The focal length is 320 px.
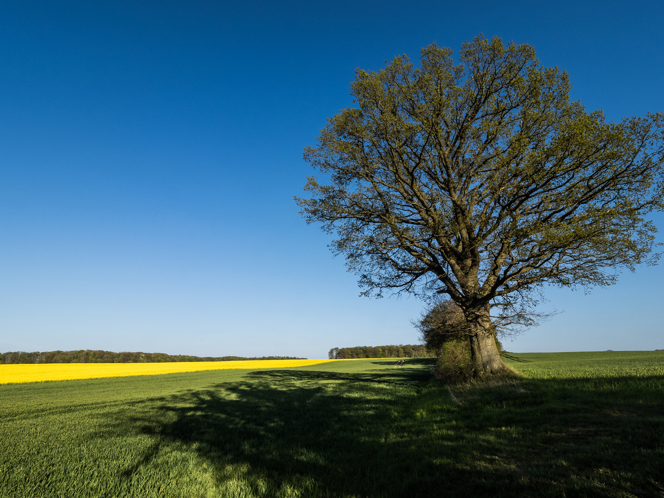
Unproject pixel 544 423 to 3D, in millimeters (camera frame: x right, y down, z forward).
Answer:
(4602, 3783, 6902)

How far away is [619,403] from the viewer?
7.50 meters

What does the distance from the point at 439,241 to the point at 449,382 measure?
7878 millimetres

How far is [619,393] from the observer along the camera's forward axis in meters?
8.42

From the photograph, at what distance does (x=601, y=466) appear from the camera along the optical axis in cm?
442

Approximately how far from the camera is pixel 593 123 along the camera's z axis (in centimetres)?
1121

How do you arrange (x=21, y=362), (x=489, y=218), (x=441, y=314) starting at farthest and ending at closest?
(x=21, y=362), (x=441, y=314), (x=489, y=218)

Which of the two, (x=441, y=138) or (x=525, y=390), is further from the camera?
(x=441, y=138)

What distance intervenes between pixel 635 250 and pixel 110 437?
17.6 m

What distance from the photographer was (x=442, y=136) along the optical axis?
1460cm

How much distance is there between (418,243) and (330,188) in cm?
497

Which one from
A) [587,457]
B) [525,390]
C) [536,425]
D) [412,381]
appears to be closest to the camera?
[587,457]

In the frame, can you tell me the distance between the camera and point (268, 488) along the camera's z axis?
15.8 feet

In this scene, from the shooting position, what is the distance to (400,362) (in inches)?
2219

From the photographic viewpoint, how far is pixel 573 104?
13653 mm

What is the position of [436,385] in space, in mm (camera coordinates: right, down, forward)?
(5586, 7247, 16974)

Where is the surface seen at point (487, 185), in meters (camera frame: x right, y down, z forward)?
(6.79, -2.79, 13.90)

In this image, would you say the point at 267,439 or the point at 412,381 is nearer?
the point at 267,439

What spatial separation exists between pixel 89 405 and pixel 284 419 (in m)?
10.1

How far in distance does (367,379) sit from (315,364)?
51.4 metres

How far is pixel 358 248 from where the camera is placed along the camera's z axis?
15.7 m

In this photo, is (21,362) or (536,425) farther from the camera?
(21,362)

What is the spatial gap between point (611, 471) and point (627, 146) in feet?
37.7
